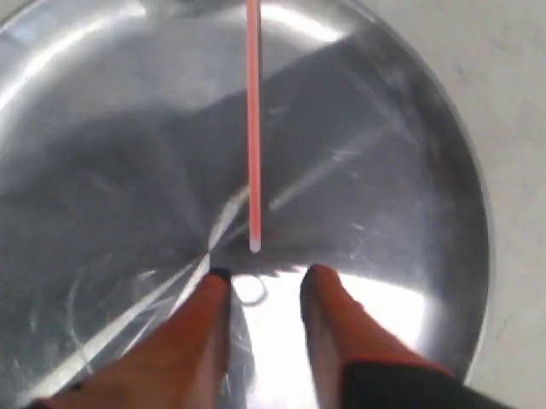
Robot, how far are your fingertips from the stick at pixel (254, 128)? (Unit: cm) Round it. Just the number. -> 9
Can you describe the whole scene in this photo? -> A shiny round metal dish or plate sits on a pale surface, seen from above. A thin reddish stick reaches over it from the top edge of the photo. Two dark, blurry gripper fingertips are visible at the bottom.
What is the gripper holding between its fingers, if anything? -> Nothing, as far as can be seen.
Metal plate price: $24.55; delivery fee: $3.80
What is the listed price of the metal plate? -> The metal plate is listed at $24.55.
